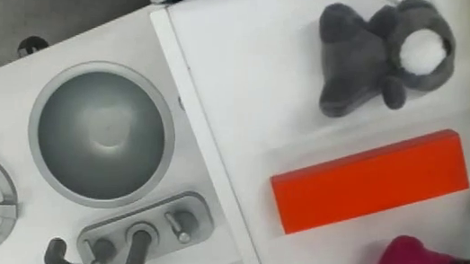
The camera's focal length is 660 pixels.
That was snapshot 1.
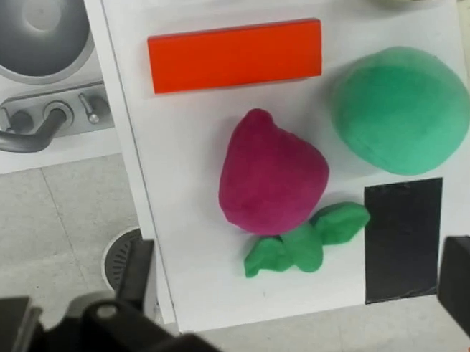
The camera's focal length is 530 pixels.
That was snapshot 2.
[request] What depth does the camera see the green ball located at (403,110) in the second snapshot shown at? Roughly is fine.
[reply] 10 inches
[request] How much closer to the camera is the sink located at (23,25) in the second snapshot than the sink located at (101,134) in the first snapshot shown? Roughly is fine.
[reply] 4 inches
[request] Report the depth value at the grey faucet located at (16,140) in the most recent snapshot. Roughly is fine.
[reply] 21 inches
